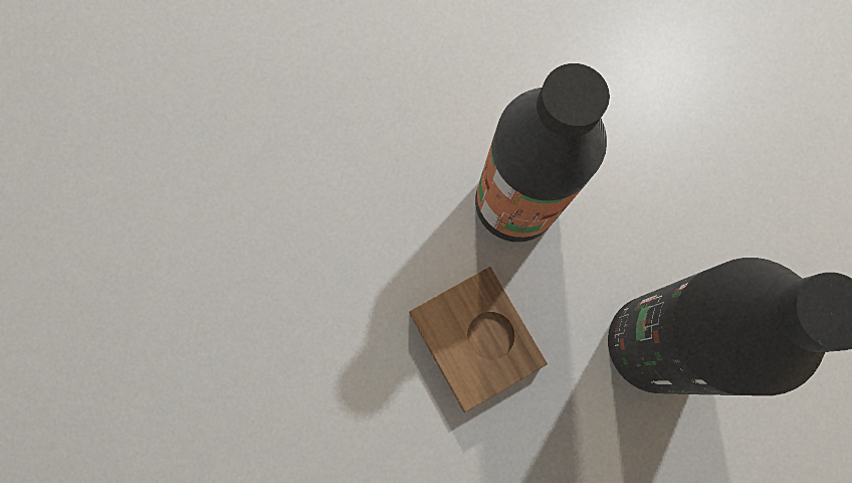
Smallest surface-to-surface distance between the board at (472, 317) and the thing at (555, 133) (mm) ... 24
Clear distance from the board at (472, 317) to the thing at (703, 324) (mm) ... 45
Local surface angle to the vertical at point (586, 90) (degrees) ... 90
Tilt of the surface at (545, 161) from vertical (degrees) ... 25
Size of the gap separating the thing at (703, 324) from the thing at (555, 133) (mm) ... 71
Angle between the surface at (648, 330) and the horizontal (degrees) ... 90
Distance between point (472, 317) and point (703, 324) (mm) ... 153
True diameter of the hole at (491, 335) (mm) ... 30
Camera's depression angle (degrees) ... 77
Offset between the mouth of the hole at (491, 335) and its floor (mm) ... 5
